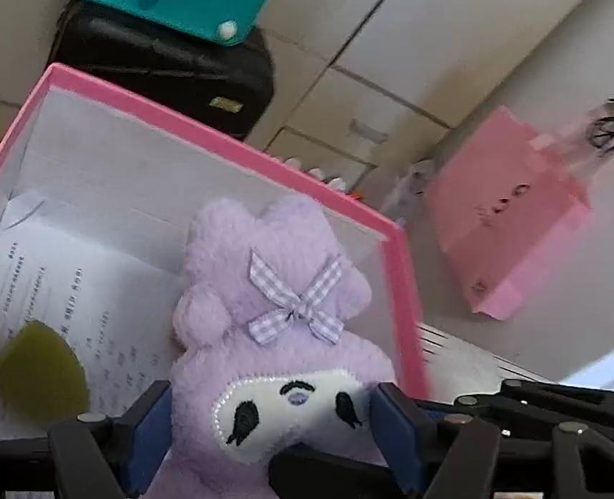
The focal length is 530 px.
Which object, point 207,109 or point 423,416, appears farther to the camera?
point 207,109

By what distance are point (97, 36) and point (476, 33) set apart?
2.400ft

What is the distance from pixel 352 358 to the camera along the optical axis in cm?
15.4

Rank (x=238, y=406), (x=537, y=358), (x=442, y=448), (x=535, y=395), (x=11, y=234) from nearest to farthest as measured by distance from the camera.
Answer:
(x=442, y=448) → (x=238, y=406) → (x=535, y=395) → (x=11, y=234) → (x=537, y=358)

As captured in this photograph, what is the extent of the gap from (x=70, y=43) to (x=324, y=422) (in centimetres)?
71.4

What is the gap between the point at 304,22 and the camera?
94.6cm

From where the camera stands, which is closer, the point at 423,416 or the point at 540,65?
the point at 423,416

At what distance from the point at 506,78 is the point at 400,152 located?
12.29 inches

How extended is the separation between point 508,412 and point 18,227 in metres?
0.260

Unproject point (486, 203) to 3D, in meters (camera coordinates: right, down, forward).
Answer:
(0.325, -0.085, 0.924)

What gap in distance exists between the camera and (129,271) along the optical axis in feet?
0.980

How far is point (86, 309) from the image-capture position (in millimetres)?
270

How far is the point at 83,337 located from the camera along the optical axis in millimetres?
260

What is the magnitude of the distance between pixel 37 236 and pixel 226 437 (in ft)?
0.642

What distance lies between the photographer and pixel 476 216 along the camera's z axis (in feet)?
3.061

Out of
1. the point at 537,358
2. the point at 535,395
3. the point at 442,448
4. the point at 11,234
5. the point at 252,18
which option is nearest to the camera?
the point at 442,448

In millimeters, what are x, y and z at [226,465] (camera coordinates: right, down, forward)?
(-22, 60, 139)

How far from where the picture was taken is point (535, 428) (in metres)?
0.162

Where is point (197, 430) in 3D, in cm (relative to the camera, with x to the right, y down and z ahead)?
(-3.0, 4.9, 13.8)

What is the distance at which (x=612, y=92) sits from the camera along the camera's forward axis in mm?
837

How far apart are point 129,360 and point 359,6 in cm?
86.1

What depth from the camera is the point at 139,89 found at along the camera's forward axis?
2.471 feet

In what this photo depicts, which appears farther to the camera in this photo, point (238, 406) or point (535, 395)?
point (535, 395)
